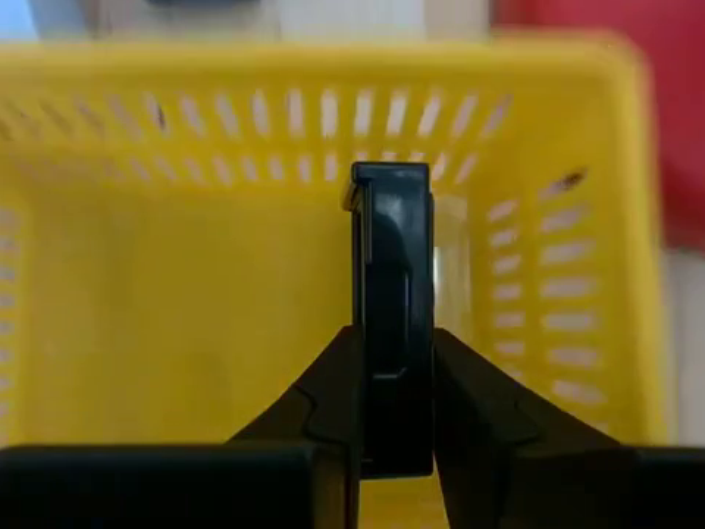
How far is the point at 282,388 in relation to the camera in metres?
0.130

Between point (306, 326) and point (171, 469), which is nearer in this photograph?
point (171, 469)

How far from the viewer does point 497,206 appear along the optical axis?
0.401 ft

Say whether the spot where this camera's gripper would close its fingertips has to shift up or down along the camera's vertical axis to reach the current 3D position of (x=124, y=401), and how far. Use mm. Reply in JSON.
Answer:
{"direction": "down", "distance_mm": 18}

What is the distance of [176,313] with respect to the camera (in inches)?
5.18

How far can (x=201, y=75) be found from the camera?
8.5cm

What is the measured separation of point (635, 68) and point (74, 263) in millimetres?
140

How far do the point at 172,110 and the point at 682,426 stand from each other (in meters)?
0.156

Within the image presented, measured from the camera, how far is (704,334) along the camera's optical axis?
13.7 cm

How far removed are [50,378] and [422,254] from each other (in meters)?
0.107

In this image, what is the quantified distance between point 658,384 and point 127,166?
0.396ft

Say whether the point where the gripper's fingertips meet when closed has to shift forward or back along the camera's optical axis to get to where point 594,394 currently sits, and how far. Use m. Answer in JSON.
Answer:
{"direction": "back", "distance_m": 0.018}

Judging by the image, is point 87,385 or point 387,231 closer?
point 387,231

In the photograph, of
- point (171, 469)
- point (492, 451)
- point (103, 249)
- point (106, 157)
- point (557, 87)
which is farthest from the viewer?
point (103, 249)

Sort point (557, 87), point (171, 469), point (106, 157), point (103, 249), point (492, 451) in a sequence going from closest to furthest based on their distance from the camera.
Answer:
point (171, 469) → point (492, 451) → point (557, 87) → point (106, 157) → point (103, 249)

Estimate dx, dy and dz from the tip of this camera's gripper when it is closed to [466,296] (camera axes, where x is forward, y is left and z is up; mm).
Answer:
(24, -21, 10)

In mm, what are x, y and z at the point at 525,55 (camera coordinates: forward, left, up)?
(82, -30, 36)

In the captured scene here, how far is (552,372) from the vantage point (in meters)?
0.103

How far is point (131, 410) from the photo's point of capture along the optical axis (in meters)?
0.129

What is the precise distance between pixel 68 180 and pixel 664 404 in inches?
5.51

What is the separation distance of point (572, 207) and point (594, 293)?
0.058ft

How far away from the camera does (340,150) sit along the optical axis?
113mm

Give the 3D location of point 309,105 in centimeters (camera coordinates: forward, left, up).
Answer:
(9.4, 0.9, 3.1)

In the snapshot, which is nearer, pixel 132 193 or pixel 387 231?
pixel 387 231

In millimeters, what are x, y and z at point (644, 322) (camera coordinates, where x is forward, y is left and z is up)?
(79, -49, -10)

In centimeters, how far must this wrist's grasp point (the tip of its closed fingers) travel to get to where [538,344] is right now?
3.2

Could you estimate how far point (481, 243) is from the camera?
13.0cm
